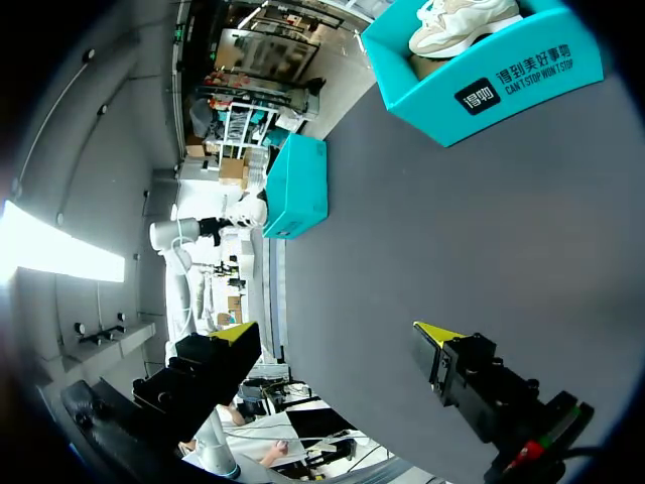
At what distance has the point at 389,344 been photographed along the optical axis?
401 mm

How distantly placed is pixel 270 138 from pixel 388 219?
3.867m

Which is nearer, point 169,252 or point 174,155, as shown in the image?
point 169,252

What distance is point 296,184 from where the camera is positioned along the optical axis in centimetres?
62.6

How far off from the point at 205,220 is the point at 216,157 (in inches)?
192.73

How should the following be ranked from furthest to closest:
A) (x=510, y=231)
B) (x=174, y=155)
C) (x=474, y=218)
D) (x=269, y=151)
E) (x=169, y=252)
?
(x=174, y=155) → (x=269, y=151) → (x=169, y=252) → (x=474, y=218) → (x=510, y=231)

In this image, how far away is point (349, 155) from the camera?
0.571 metres

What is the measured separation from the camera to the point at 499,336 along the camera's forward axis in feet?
0.687

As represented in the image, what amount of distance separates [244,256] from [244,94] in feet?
7.967

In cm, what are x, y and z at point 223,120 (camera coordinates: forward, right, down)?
(275.0, -193.0, -218.0)

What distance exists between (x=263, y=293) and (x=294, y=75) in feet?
16.033

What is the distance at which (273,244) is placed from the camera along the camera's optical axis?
1458 mm

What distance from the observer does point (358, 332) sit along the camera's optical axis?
0.498 meters

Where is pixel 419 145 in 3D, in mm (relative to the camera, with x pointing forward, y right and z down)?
(351, 160, -197)

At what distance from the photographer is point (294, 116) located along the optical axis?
9.602 ft

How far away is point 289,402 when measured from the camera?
62.51 inches

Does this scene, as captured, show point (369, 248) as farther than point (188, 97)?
No

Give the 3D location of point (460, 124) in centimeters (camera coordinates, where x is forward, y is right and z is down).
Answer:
(23.4, 18.2, -18.3)

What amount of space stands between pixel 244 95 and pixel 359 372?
3.487 metres

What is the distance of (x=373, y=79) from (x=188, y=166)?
4.664m

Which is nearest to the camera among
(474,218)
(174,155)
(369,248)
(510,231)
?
(510,231)

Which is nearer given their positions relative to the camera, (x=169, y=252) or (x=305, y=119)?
(x=169, y=252)

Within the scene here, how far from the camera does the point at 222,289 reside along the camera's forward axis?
4.052 meters
